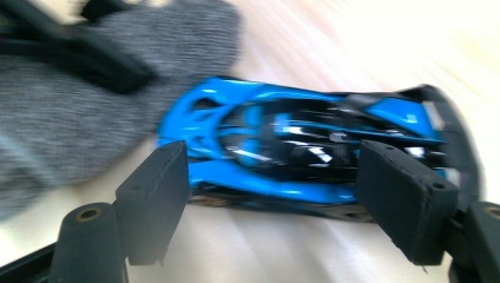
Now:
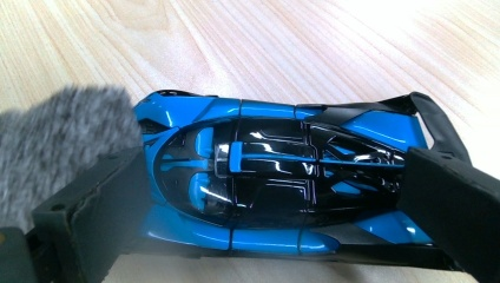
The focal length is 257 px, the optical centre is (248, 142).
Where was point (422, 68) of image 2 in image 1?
[442, 71]
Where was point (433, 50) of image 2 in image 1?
[453, 55]
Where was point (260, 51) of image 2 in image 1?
[298, 50]
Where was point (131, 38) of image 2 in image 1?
hidden
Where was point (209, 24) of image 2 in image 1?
[254, 26]
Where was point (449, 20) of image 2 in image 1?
[470, 30]
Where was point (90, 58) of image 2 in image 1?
hidden
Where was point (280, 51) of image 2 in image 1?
[315, 51]
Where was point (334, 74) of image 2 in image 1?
[362, 73]
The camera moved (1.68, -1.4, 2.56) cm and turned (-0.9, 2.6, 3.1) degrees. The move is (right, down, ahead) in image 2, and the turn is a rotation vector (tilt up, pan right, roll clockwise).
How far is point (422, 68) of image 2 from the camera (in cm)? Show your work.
In image 1: (442, 71)
Lens distortion: small
Without the rotation = (442, 71) rotated by (0.9, -2.6, -3.1) degrees = (421, 59)
Disparity in y = 59 - 68 = -9 px, too small to triangulate
Estimated depth ≈ 16.0 cm
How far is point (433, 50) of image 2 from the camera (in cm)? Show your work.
In image 1: (453, 55)
Lens distortion: small
Without the rotation = (453, 55) rotated by (0.9, -2.6, -3.1) degrees = (431, 43)
Disparity in y = 43 - 50 = -7 px, too small to triangulate
Estimated depth ≈ 16.7 cm
